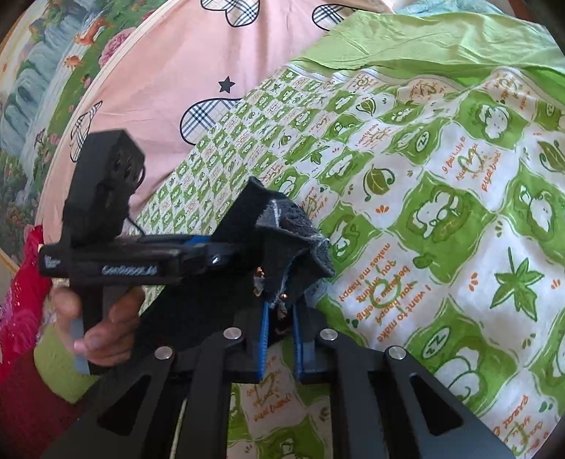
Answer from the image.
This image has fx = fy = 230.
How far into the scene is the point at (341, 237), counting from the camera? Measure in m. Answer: 0.124m
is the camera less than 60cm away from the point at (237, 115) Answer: yep
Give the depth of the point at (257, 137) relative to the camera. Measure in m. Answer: 0.347m
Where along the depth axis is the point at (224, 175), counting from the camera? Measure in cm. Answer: 37.3cm
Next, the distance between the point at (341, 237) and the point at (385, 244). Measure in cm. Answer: 2.8cm
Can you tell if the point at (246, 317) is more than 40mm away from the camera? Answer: yep
